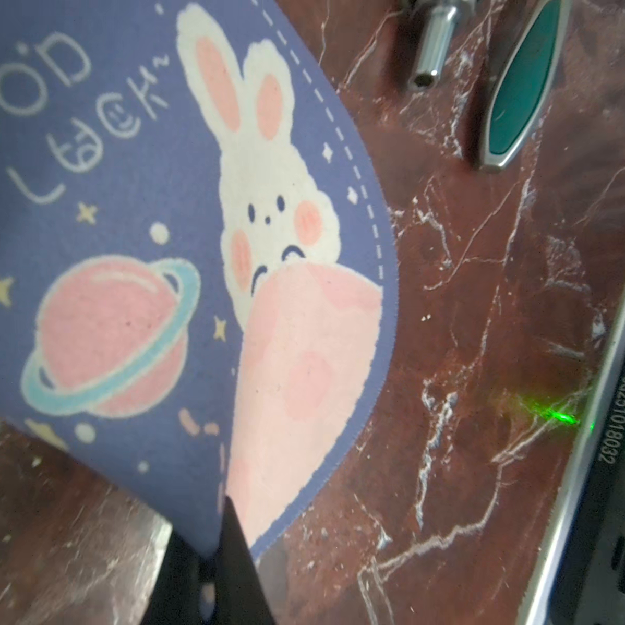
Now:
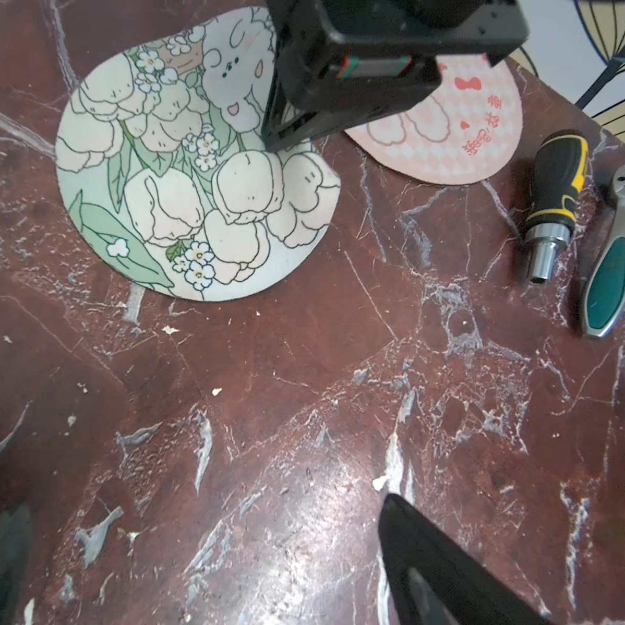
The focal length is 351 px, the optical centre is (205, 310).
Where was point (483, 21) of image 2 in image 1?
out of view
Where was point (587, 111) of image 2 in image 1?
out of view
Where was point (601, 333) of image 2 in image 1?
[502, 161]
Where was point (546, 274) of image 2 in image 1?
[436, 66]
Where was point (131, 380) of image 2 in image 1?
out of view
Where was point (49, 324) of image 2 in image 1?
out of view
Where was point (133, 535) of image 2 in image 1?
out of view
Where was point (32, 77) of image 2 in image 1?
out of view
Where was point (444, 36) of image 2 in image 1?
moved
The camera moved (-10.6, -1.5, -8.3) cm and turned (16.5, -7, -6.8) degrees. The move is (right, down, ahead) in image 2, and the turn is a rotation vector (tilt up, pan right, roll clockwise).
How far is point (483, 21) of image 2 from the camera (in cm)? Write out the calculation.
Same point in image 1: out of view, so can't triangulate
Depth ~ 12.9 cm
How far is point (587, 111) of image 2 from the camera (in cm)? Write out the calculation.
Same point in image 1: out of view, so can't triangulate
Depth ~ 34.8 cm
